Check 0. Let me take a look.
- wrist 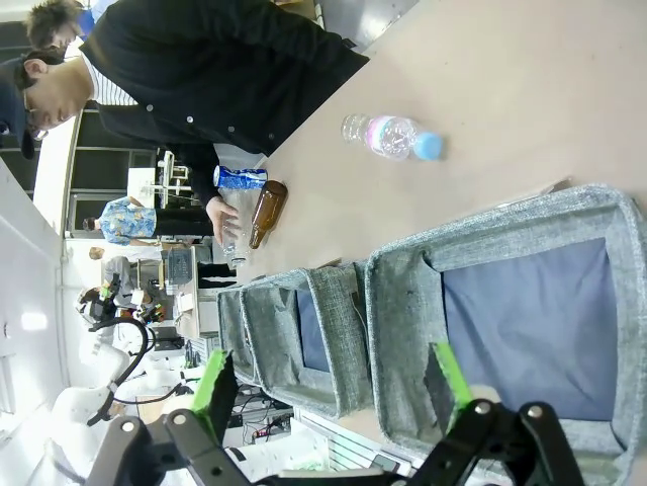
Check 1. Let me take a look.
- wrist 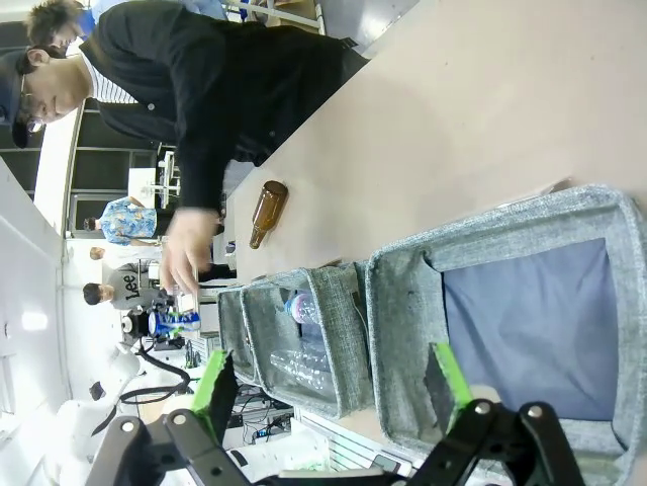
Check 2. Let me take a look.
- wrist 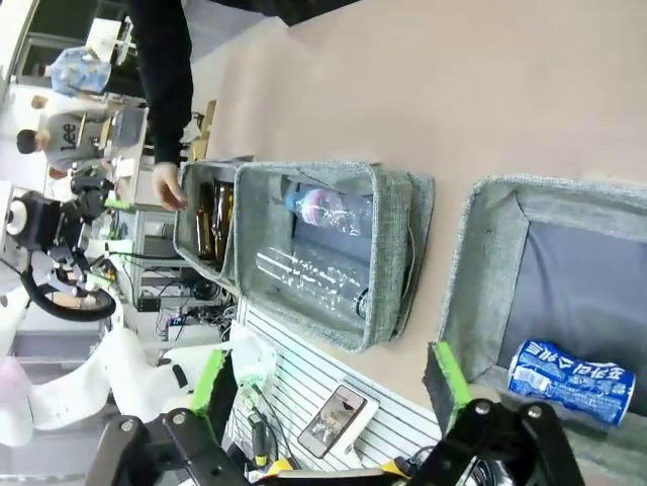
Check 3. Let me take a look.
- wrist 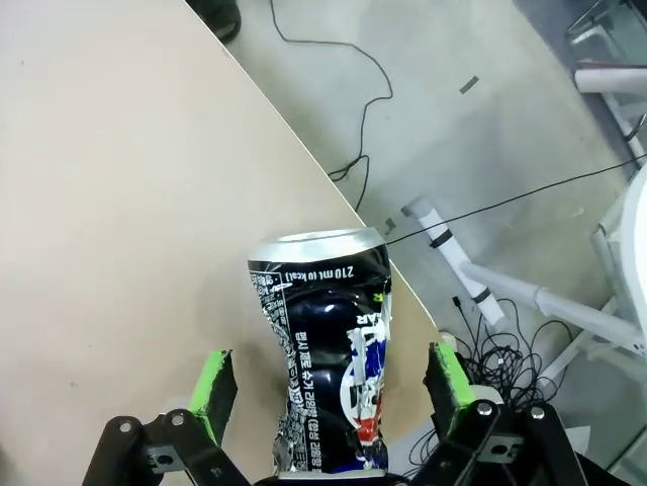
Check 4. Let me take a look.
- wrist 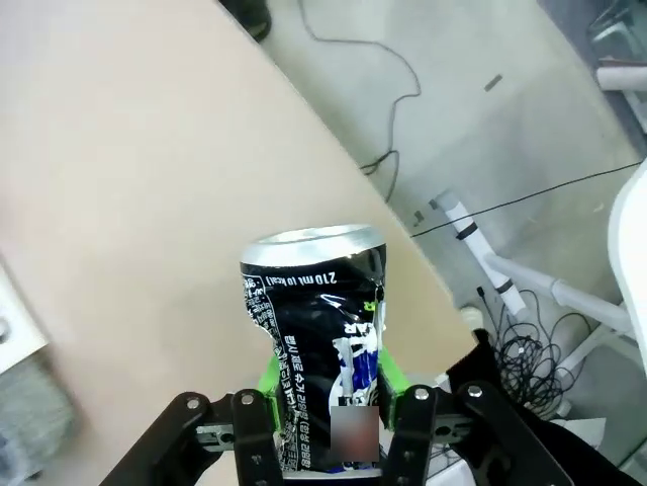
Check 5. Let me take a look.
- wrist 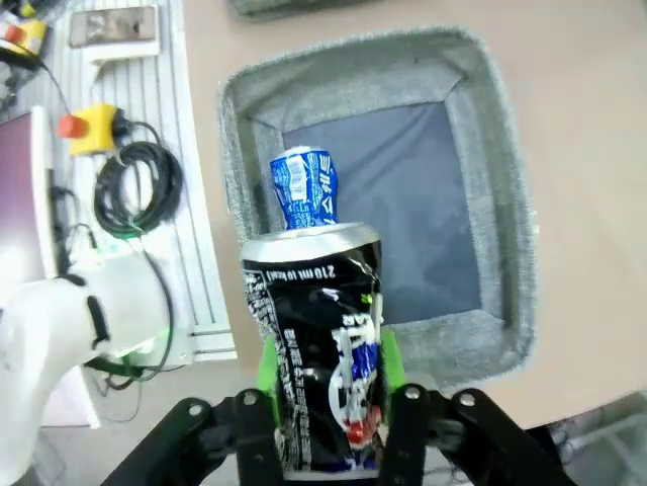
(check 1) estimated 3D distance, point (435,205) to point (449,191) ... 3 centimeters.
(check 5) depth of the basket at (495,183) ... 30 centimeters.
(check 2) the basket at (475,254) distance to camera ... 35 centimeters.
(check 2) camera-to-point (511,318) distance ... 35 centimeters.
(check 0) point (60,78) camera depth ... 56 centimeters.
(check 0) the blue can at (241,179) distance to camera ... 88 centimeters.
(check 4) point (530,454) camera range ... 7 centimeters.
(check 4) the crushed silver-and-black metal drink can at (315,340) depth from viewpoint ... 11 centimeters.
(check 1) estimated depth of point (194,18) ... 53 centimeters.
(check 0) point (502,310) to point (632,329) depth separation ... 12 centimeters.
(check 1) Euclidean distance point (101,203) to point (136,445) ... 623 centimeters.
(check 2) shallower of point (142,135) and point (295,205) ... Point (295,205).
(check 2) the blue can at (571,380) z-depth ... 26 centimeters.
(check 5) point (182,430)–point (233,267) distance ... 28 centimeters.
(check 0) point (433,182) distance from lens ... 43 centimeters.
